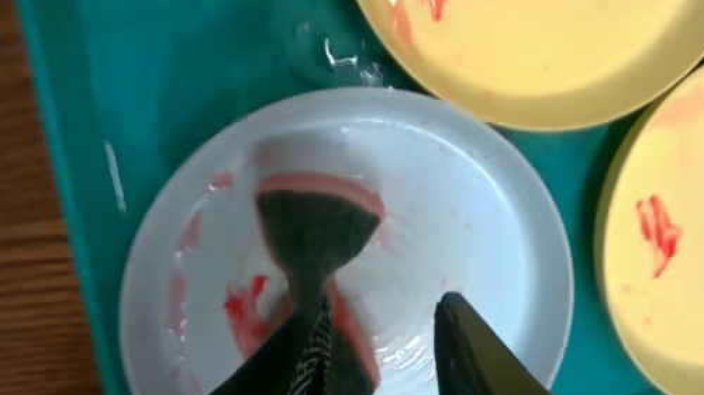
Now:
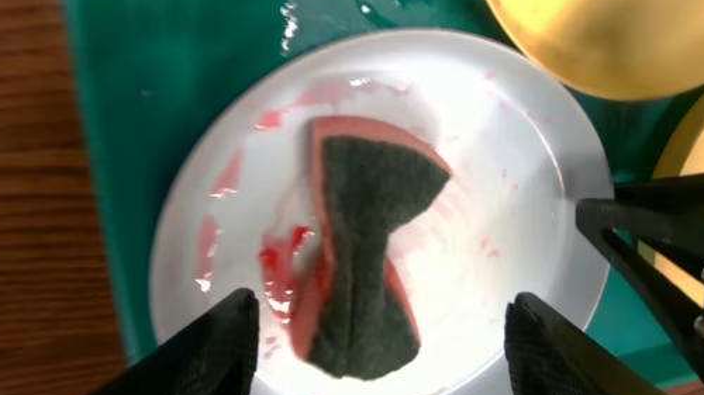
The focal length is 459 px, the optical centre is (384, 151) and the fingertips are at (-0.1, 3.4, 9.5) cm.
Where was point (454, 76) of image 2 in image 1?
[389, 127]
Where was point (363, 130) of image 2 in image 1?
[301, 182]
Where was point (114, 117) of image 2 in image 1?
[88, 191]
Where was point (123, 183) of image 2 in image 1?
[98, 248]
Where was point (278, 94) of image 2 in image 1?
[224, 157]
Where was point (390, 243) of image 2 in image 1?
[340, 287]
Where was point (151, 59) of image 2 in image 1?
[119, 140]
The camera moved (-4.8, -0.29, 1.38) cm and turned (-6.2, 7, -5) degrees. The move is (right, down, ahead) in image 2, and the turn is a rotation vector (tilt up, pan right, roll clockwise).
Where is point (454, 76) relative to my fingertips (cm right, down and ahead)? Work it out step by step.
Same point in image 1: (389, 127)
Lens distortion: small
With the camera's turn undone = (389, 127) rotated by (6.2, -7, 5) degrees = (337, 74)
Parallax in x = 337 − 454 = -117 px
Pixels from centre = 337 − 384 = -47 px
Depth = (focal length × move right − pixels from centre × move ahead) ÷ parallax = (459 × (-4.8) − (-47) × 1.38) ÷ (-117) = (-2203.2 − (-64.86)) ÷ (-117) = -2138.34 ÷ (-117) = 18.3 cm
Right of the camera = (x − centre x) × depth ÷ focal length = (454 − 384) × 18.3 ÷ 459 = 2.8 cm
Down from the camera = (y − centre y) × depth ÷ focal length = (76 − 151) × 18.3 ÷ 459 = -3.0 cm
Offset = (right, down, depth) − fingertips = (2.8, -3.0, 18.3) − (-0.1, 3.4, 9.5) = (2.9, -6.4, 8.8) cm
Would closing now pinch that exact spot? no
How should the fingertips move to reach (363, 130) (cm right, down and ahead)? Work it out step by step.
Same point in image 1: (301, 182)
Lens distortion: small
With the camera's turn undone = (301, 182) rotated by (6.2, -7, 5) degrees = (241, 122)
Parallax in x = 241 − 363 = -122 px
Pixels from centre = 241 − 384 = -143 px
Depth = (focal length × move right − pixels from centre × move ahead) ÷ parallax = (459 × (-4.8) − (-143) × 1.38) ÷ (-122) = (-2203.2 − (-197.34)) ÷ (-122) = -2005.86 ÷ (-122) = 16.4 cm
Right of the camera = (x − centre x) × depth ÷ focal length = (363 − 384) × 16.4 ÷ 459 = -0.8 cm
Down from the camera = (y − centre y) × depth ÷ focal length = (130 − 151) × 16.4 ÷ 459 = -0.8 cm
Offset = (right, down, depth) − fingertips = (-0.8, -0.8, 16.4) − (-0.1, 3.4, 9.5) = (-0.7, -4.2, 6.9) cm
Would closing now pinch that exact spot? no
